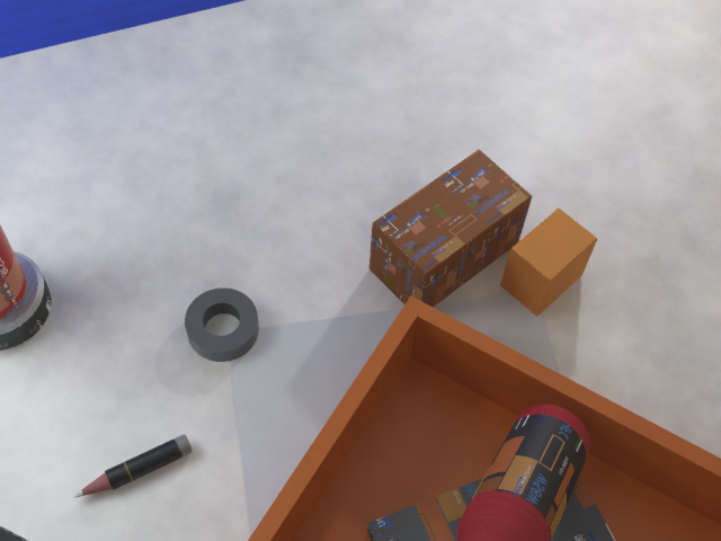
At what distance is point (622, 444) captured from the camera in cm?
77.4

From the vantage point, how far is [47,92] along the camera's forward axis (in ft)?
3.289

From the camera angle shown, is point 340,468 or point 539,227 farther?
point 539,227

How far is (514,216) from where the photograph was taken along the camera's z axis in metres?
0.866

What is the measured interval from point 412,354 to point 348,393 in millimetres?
109

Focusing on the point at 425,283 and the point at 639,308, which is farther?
the point at 639,308

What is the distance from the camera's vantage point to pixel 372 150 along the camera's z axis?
0.977 metres

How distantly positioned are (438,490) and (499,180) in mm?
269

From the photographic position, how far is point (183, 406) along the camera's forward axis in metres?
0.829

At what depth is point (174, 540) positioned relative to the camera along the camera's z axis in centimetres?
77.1

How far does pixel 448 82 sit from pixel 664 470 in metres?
0.454

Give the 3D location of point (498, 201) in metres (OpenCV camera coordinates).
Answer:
(0.118, -0.059, 0.856)

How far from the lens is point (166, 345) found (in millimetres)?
858

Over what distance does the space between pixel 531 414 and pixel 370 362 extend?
5.06 inches

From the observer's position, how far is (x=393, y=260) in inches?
33.48

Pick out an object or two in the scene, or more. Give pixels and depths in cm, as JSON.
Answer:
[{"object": "marker", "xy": [139, 466], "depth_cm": 78.4}, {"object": "box", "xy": [448, 230], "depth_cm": 83.9}, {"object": "block", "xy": [548, 262], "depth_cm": 84.0}]

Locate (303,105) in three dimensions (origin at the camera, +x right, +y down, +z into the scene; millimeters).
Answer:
(-57, -166, 1005)

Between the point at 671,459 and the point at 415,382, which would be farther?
the point at 415,382
